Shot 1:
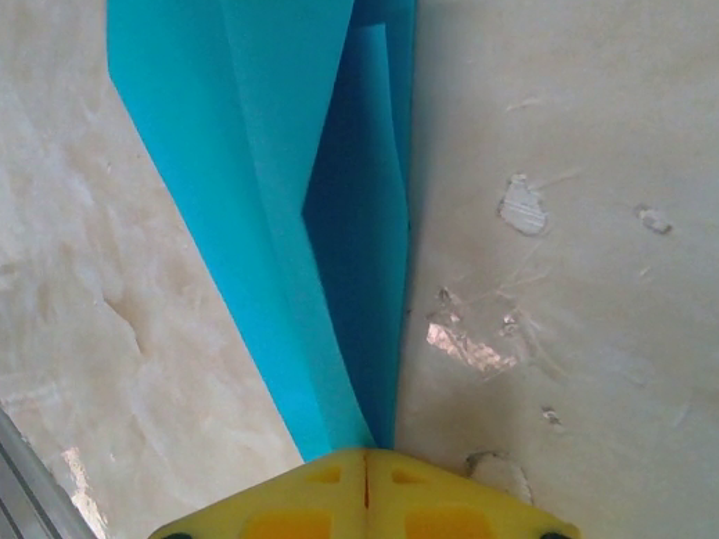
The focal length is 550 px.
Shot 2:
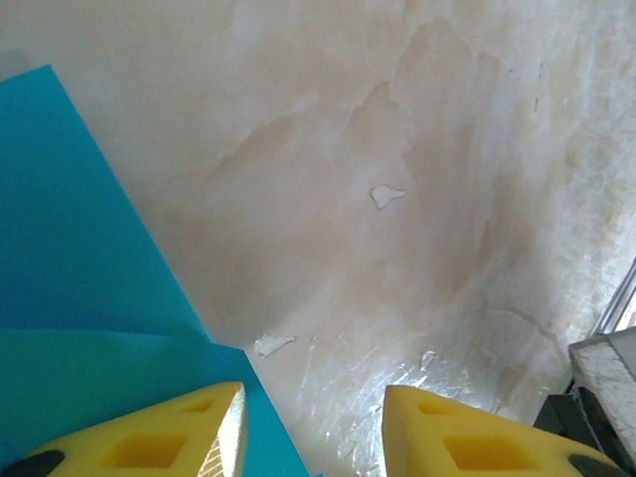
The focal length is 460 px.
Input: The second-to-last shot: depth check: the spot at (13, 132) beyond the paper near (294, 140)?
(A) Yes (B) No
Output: A
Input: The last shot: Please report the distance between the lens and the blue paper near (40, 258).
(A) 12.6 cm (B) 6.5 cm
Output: B
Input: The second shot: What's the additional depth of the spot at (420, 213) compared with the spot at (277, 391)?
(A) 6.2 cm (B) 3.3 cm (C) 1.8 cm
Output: B
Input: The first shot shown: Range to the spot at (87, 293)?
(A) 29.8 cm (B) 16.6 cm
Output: B
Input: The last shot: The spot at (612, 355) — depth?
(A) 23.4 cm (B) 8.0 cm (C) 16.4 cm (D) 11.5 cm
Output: D
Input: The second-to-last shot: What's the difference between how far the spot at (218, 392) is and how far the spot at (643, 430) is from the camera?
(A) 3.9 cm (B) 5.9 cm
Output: B
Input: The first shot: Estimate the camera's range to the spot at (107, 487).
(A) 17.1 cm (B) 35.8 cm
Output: A
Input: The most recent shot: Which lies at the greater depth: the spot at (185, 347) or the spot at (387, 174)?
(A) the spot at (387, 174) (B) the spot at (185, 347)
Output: A
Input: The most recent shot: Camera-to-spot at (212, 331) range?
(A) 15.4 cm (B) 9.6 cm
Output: B
